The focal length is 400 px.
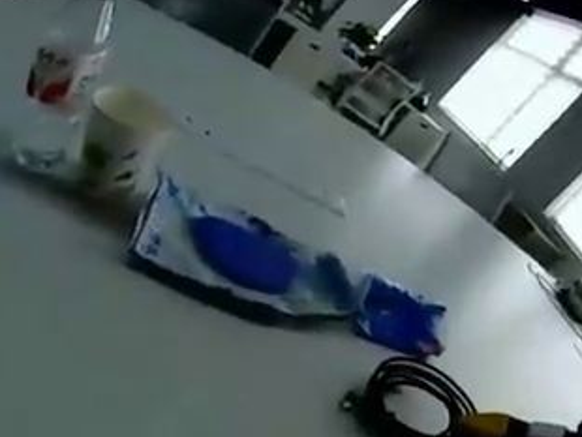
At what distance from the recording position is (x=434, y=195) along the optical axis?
1.07 meters

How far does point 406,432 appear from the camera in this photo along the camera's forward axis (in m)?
0.27

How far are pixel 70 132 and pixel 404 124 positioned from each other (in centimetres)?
337.2

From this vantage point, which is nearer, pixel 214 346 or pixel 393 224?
pixel 214 346

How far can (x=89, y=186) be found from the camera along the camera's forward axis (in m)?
0.29

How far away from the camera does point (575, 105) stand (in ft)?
8.58

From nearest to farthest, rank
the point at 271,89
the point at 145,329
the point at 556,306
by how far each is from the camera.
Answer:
1. the point at 145,329
2. the point at 271,89
3. the point at 556,306

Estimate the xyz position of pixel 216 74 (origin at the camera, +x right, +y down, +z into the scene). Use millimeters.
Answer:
(-156, -289, 750)

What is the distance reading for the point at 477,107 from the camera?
3.76 metres

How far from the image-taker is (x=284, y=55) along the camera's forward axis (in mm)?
3001

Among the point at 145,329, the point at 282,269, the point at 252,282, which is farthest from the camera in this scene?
the point at 282,269

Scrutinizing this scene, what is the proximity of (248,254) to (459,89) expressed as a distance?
4.60 m

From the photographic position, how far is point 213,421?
0.22 meters

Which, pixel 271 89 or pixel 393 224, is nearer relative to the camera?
pixel 393 224

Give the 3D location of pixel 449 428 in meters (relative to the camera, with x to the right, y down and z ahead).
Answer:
(0.134, 0.182, 0.290)

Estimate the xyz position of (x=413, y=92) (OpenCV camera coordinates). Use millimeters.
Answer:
(1030, -1141, 3277)

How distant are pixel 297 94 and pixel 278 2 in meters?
1.95

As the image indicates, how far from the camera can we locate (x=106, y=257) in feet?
0.89

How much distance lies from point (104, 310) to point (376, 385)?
0.22 meters

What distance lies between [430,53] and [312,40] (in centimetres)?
283.3

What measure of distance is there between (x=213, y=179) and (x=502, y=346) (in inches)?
20.36

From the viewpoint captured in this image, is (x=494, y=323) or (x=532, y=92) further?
(x=532, y=92)

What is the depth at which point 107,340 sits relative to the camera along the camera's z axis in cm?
22.2
